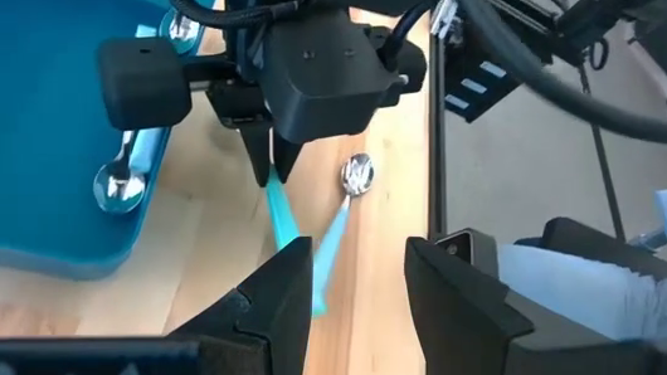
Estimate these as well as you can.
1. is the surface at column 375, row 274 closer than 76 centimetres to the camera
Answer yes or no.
yes
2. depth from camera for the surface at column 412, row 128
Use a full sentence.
Looking through the camera, the surface at column 412, row 128 is about 41.0 centimetres away.
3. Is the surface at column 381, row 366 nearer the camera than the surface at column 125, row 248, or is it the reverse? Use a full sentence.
Depth-wise, of the surface at column 381, row 366 and the surface at column 125, row 248, the nearer is the surface at column 125, row 248.
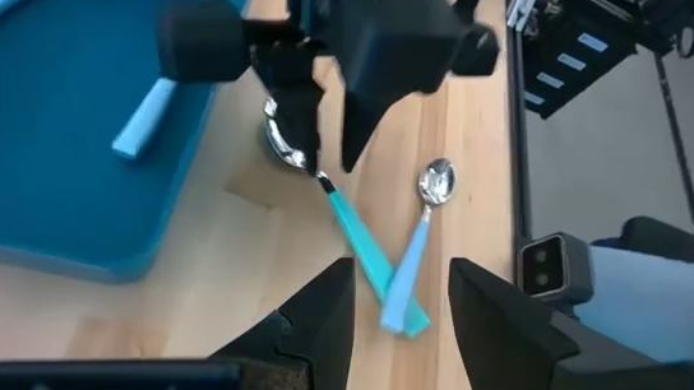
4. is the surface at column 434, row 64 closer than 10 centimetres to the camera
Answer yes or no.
no
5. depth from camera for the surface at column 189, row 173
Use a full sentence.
Looking through the camera, the surface at column 189, row 173 is about 27.1 centimetres away.
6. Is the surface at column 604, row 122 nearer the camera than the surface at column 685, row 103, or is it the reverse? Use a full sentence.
Depth-wise, of the surface at column 604, row 122 and the surface at column 685, row 103, the nearer is the surface at column 604, row 122.
